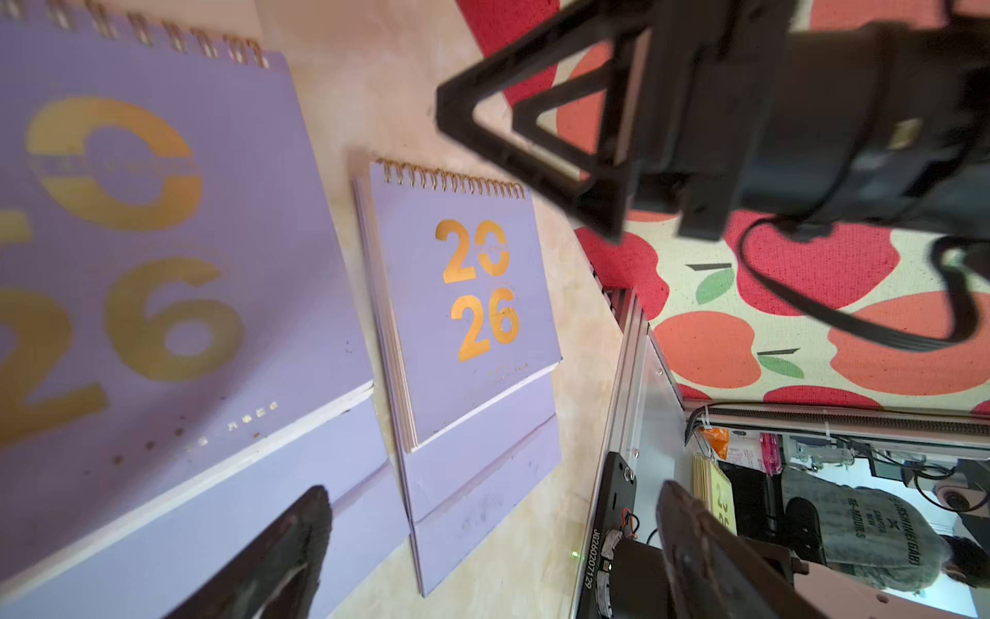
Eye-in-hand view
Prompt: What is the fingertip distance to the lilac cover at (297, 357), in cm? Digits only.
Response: 9.5

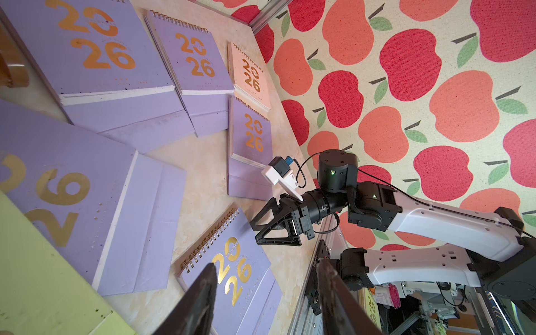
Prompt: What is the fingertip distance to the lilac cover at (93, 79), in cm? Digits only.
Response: 28.4

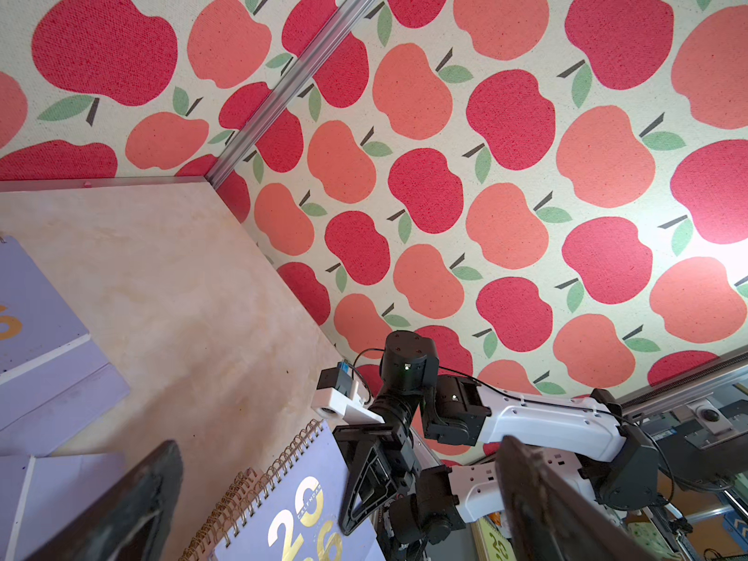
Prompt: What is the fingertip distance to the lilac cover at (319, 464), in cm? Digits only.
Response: 24.5

